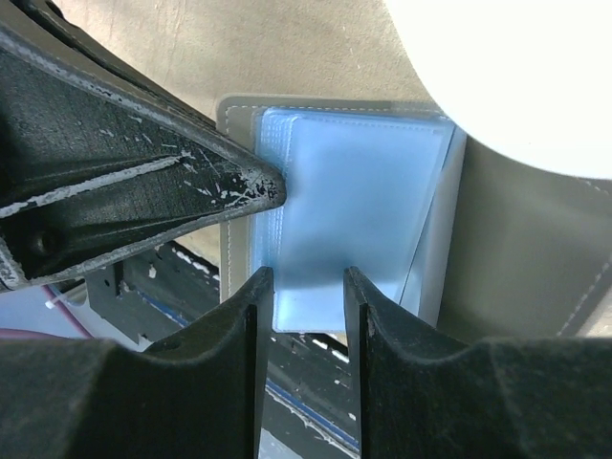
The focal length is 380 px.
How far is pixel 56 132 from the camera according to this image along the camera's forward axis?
3.87 inches

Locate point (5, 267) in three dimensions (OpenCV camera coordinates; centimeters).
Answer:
(-8.3, 0.9, 10.0)

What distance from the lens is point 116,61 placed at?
4.31 inches

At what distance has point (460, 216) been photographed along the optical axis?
149mm

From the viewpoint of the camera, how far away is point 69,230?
4.40 inches

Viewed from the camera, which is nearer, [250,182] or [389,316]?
[389,316]

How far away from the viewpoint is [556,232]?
133mm

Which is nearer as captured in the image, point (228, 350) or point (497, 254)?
point (228, 350)

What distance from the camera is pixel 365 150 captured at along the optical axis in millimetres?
123

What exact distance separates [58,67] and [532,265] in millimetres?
163

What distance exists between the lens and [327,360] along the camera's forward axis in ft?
0.721

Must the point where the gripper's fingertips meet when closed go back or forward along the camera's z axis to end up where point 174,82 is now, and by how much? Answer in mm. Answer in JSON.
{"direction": "forward", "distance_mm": 47}

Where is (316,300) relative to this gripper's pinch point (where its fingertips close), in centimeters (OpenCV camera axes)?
(0.3, 1.2, 0.8)

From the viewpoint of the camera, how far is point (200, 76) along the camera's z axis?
0.186 metres

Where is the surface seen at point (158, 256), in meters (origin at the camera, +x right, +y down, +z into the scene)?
(-0.109, 0.016, 0.266)

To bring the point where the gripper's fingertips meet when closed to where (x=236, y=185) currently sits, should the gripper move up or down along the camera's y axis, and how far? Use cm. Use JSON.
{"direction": "up", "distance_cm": 3.1}

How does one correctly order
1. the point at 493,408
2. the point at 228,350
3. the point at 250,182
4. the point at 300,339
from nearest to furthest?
the point at 493,408, the point at 228,350, the point at 250,182, the point at 300,339

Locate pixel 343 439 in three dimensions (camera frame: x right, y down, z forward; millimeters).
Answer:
(20, 130, 237)

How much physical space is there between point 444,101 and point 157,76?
0.612 ft

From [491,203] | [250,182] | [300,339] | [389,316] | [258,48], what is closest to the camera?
[389,316]

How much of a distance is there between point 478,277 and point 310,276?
0.230 ft

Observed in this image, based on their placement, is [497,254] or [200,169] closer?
[200,169]

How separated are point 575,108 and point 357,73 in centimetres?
10.6

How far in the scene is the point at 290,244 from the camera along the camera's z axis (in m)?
0.141

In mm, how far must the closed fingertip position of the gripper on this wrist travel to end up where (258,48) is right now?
101

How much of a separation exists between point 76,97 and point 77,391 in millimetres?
90

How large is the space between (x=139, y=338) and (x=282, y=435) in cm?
15.1
